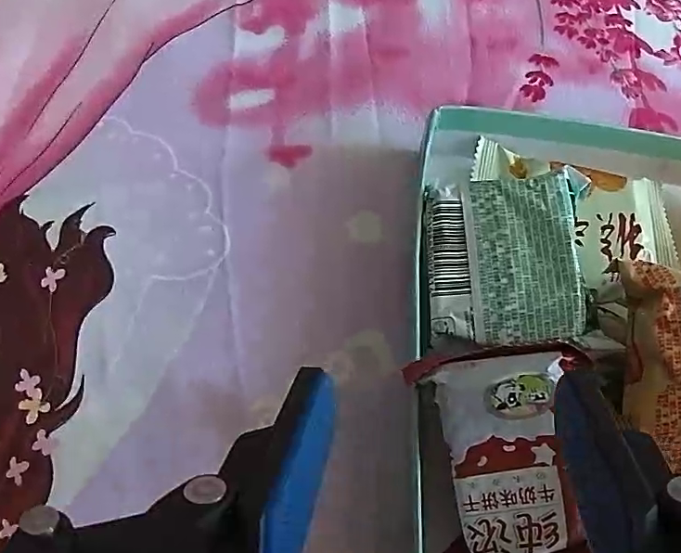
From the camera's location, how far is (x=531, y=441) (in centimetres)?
15.0

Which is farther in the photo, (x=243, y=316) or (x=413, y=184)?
(x=413, y=184)

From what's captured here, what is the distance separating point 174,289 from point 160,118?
80 mm

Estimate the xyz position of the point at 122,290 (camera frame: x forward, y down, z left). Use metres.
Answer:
(0.207, 0.006, 0.084)

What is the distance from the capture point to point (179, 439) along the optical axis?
18.9cm

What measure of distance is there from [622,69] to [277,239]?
20.1cm

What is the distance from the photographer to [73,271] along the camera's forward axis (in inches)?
8.19

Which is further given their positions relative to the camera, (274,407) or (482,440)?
(274,407)

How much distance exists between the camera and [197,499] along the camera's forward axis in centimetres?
8.2

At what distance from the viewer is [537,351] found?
6.03 inches

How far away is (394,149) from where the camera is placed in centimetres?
23.5

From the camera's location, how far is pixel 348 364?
20.2 cm

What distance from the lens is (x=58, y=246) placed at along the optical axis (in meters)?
0.21

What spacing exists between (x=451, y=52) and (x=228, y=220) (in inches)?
5.27

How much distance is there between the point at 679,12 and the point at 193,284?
0.32 m

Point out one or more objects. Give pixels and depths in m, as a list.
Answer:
- shallow green-rimmed box [422, 249]: 0.190 m
- pink cartoon-print cloth [70, 155]: 0.227 m
- red-and-white biscuit packet [507, 462]: 0.153 m

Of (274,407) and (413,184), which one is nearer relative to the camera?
(274,407)

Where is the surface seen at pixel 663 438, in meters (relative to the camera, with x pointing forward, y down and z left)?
(0.142, 0.049, -0.092)
